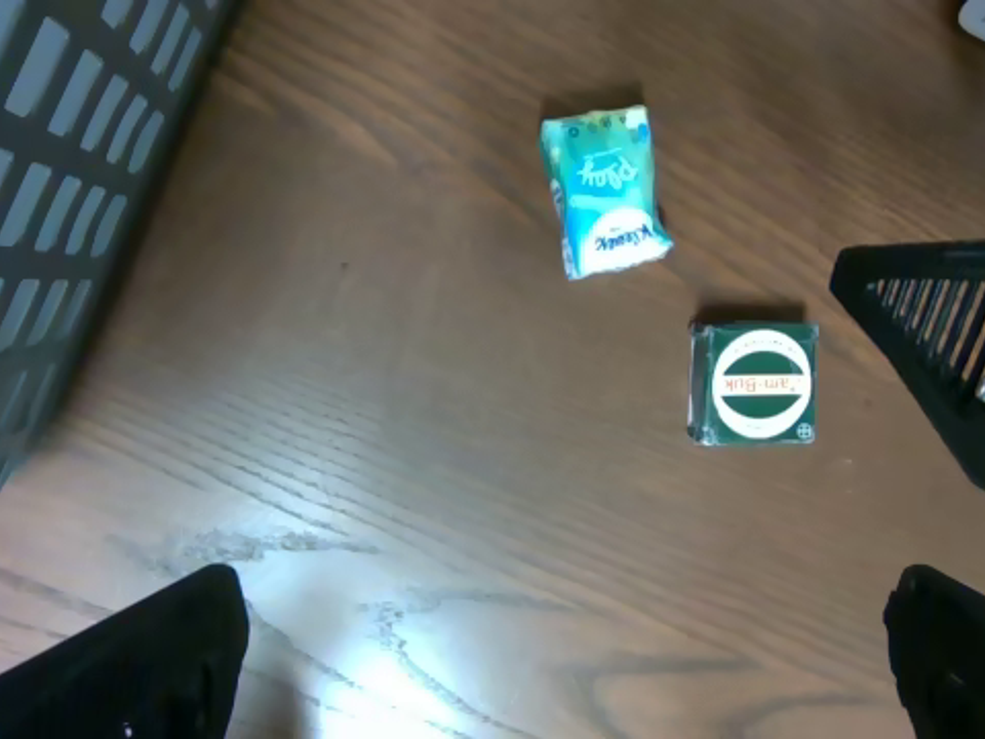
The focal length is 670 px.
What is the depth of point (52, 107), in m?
0.189
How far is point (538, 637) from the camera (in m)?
0.358
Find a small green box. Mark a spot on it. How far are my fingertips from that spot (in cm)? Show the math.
Where the fingertips would meet: pixel (553, 606), depth ≈ 9.5 cm
Small green box: pixel (754, 358), depth ≈ 34.2 cm
Ahead = object depth - fingertip depth = 34.2 - 9.5 = 24.7 cm
Right of the fingertips ≈ 10.0 cm
Down from the fingertips ≈ -4.0 cm
Straight-line distance = √(ahead² + right² + down²) = √(24.7² + 10.0² + (-4.0)²) = 26.9 cm
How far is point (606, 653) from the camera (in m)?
0.366
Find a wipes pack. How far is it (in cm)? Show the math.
Pixel: (594, 144)
Edges: (590, 114), (620, 269)
Size in the image = √((620 - 590)² + (269 - 114)²) = 158 px
Actual size ≈ 7.5 cm
Depth = focal length · actual size / size in the image = 670 · 7.5 / 158 = 31.8 cm
